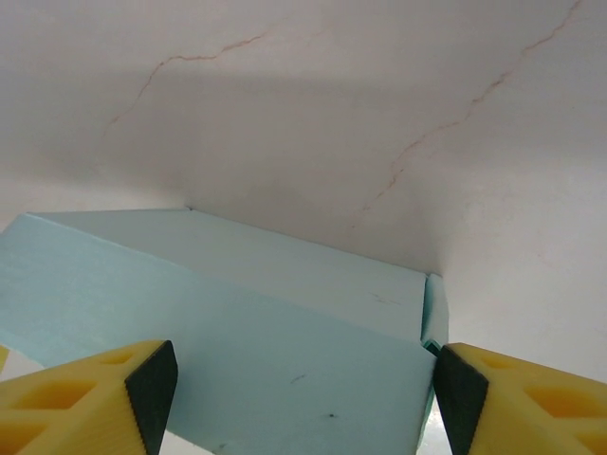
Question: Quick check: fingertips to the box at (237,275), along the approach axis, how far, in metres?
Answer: about 0.028 meters

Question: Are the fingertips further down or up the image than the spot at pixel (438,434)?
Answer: up

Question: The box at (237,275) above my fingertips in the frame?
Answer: yes

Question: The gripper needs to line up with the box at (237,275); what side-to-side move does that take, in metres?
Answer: left by 0.021 meters

